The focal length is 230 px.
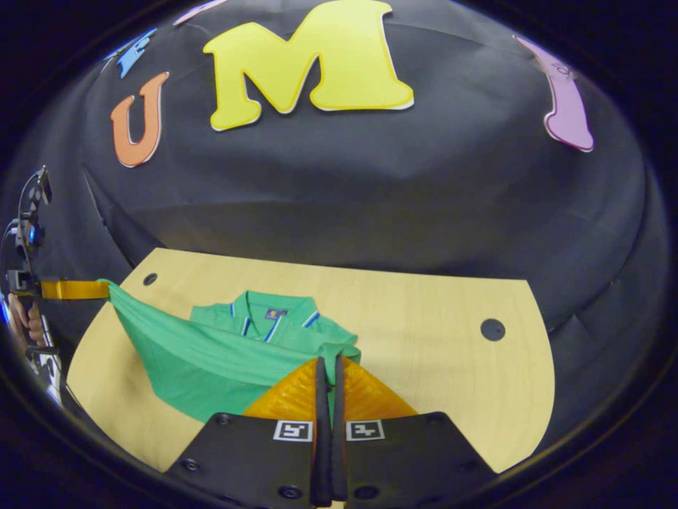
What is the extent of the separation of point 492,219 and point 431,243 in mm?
134

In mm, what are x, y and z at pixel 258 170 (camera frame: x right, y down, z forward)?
(-142, -174, 365)

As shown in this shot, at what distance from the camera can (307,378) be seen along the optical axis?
0.107 m

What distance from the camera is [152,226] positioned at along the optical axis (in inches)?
20.66

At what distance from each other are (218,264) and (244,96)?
0.459 meters

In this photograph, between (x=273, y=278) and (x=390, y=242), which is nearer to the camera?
(x=390, y=242)

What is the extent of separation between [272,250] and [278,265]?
0.044m

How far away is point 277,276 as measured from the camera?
1.611 feet

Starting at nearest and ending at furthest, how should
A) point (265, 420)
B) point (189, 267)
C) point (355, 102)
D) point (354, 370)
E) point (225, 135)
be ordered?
1. point (265, 420)
2. point (354, 370)
3. point (355, 102)
4. point (225, 135)
5. point (189, 267)

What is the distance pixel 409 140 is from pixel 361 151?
0.250 ft

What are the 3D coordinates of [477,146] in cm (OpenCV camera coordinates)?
(21.1, -18.5, 25.8)

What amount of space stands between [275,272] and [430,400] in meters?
0.429

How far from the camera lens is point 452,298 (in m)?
0.403

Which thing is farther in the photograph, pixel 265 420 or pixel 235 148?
pixel 235 148

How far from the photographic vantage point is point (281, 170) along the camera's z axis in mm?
359

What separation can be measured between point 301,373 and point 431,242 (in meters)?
0.374

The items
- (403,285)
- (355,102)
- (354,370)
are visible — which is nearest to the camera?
(354,370)

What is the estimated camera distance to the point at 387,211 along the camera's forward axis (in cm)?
38.1

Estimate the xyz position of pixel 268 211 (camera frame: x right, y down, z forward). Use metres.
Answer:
(-0.141, -0.098, 0.429)

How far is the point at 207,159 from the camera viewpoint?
1.179ft

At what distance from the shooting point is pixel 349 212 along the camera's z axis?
0.400 meters

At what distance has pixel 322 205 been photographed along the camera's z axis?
15.68 inches

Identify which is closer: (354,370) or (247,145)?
(354,370)
